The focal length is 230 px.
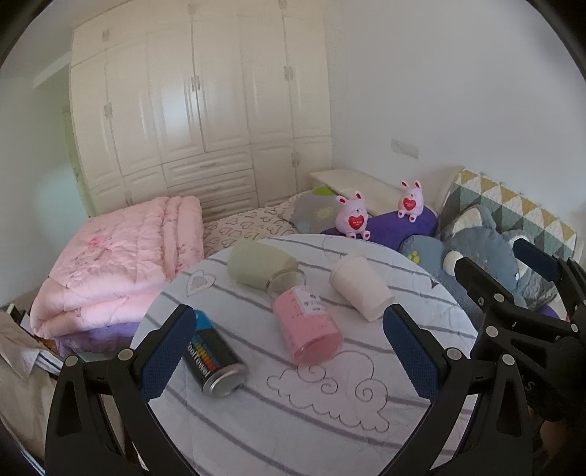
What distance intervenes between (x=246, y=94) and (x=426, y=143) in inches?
55.25

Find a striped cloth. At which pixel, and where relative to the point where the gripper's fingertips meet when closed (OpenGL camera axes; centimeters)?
(293, 420), offset (0.6, -16.4, -6.0)

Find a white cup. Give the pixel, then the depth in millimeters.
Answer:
[361, 287], 298 millimeters

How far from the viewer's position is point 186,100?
1.411 meters

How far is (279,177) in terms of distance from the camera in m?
2.005

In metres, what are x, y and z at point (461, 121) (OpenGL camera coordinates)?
(0.845, 0.584, -0.739)

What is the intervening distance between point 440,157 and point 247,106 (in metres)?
1.479

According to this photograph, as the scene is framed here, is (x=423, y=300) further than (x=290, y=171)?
No

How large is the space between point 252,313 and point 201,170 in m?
1.703

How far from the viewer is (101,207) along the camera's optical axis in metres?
1.509

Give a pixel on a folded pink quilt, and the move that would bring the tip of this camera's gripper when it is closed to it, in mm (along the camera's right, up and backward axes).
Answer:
(117, 267), offset (-676, -69, -574)

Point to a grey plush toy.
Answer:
(487, 256)

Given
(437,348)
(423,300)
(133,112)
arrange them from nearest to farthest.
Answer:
(437,348), (423,300), (133,112)

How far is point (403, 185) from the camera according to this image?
2.695 ft

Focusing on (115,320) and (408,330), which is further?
(115,320)

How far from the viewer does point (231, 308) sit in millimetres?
342

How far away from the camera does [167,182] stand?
167.1cm

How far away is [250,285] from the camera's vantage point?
1.226ft

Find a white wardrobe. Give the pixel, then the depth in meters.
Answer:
(197, 109), 1.483 meters

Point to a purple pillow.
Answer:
(399, 223)

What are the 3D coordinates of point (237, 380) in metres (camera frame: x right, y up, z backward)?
(-0.058, -0.161, -0.219)

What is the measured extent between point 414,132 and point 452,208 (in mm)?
589

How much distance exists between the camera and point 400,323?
86 mm
